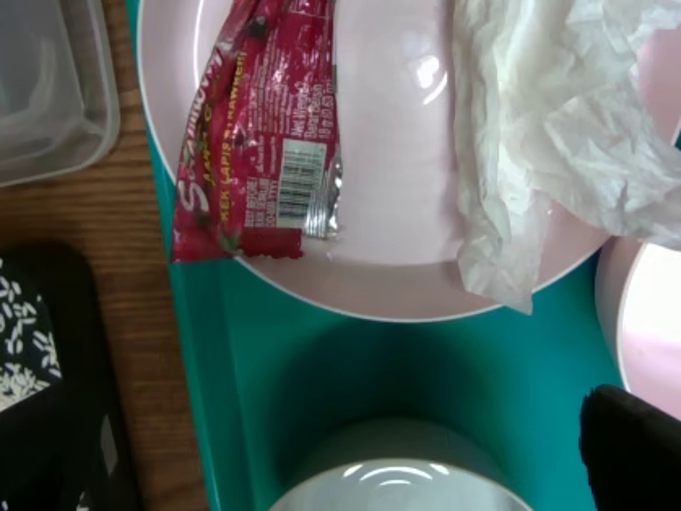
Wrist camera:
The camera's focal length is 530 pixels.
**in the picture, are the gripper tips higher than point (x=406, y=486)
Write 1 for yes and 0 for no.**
1.

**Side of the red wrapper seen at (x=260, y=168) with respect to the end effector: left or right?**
Left.

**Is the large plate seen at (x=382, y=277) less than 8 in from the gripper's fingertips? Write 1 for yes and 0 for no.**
1

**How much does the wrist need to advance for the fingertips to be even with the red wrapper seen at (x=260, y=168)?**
~0.107 m.

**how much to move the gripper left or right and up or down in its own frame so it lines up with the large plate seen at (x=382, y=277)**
Right by 0.016 m and down by 0.038 m.

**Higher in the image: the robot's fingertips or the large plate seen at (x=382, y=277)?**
The large plate seen at (x=382, y=277).

